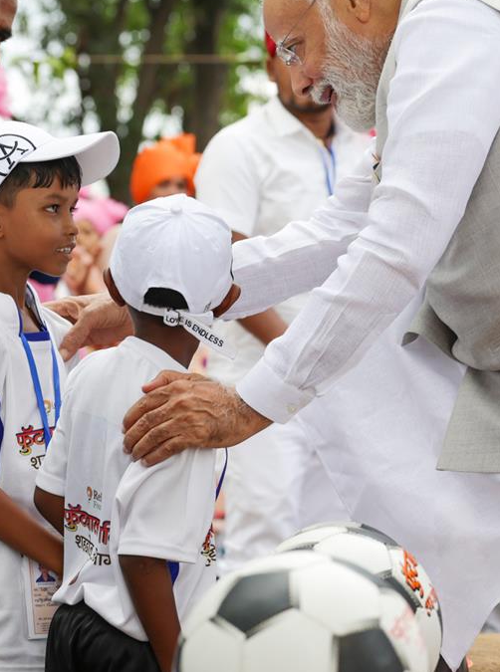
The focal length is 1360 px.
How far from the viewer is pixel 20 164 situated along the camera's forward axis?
322 centimetres

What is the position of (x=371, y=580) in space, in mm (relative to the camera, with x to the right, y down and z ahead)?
(183, 370, 2052)

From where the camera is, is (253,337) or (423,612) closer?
(423,612)

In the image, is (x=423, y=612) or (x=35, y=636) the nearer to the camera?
(x=423, y=612)

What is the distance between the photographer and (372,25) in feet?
10.4

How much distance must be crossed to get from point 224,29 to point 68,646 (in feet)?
58.5

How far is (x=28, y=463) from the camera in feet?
10.1

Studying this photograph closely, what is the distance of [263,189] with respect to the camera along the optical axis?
5.31 metres

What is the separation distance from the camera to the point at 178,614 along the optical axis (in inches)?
108

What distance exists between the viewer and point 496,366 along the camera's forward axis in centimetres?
306

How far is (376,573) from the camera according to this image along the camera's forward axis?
2205 mm

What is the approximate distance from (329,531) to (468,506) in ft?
2.40

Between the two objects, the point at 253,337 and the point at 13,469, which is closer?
the point at 13,469

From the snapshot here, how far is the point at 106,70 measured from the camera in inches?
643

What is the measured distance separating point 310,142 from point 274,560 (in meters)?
3.45

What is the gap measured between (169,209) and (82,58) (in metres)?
14.2

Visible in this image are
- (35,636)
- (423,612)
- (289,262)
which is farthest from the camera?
(289,262)

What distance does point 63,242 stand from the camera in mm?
3207

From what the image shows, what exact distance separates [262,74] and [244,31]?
2.65 m

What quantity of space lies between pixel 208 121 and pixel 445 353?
14.1 m

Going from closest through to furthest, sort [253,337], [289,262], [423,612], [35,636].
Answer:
[423,612], [35,636], [289,262], [253,337]

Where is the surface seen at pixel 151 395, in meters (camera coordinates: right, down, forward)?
(-0.19, 0.12, 2.67)

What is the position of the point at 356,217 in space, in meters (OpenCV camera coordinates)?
(0.28, -0.32, 3.65)
